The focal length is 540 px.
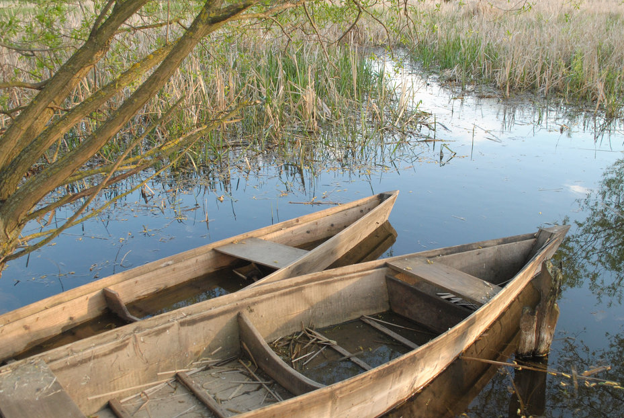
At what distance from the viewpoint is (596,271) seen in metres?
5.60

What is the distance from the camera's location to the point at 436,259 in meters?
4.76

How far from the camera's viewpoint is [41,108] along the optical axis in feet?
12.6

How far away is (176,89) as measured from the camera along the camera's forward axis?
8191 mm

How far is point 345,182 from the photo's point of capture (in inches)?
312

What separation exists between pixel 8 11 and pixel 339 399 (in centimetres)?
1152

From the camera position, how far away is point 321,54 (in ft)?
34.3

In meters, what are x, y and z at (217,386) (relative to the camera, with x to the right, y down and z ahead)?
(-0.63, 1.20, 3.60)

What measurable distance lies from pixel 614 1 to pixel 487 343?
1634 cm

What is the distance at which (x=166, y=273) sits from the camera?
16.1 ft

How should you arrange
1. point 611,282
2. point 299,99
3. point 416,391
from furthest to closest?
point 299,99 → point 611,282 → point 416,391

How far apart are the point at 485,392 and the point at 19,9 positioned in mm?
10867

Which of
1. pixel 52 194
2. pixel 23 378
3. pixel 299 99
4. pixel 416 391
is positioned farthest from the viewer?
pixel 299 99

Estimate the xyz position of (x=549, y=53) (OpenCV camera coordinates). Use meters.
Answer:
(5.34, -3.49, 12.02)

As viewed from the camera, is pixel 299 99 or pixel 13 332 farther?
pixel 299 99

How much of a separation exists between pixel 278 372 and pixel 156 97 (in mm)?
5974

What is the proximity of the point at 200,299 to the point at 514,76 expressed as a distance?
979 centimetres

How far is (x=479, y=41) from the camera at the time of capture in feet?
44.1

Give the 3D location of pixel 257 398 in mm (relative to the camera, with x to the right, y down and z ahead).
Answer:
(-357, 1251, 3518)

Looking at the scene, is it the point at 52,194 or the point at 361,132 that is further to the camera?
the point at 361,132

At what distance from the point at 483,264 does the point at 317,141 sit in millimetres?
4630

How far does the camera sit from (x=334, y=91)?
9375 mm

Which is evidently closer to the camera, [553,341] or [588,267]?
[553,341]
